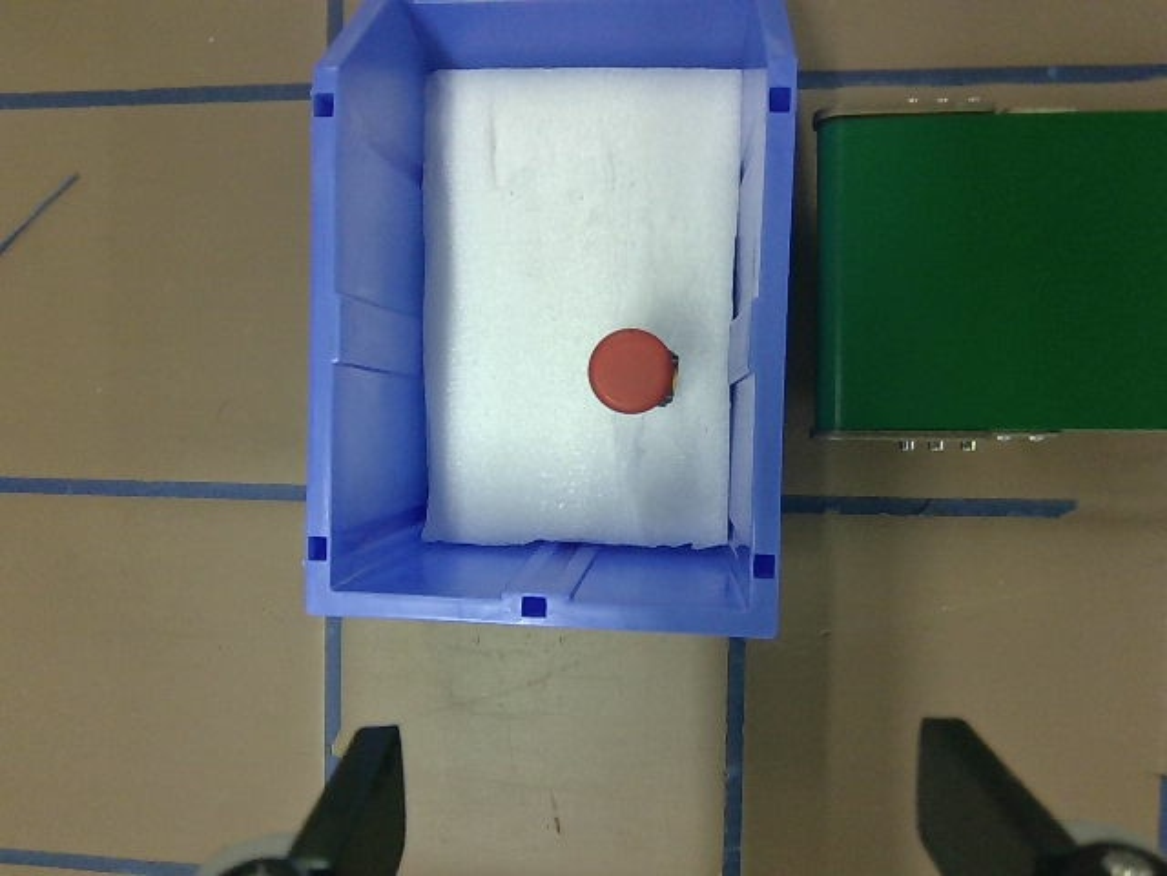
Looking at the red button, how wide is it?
4.0 centimetres

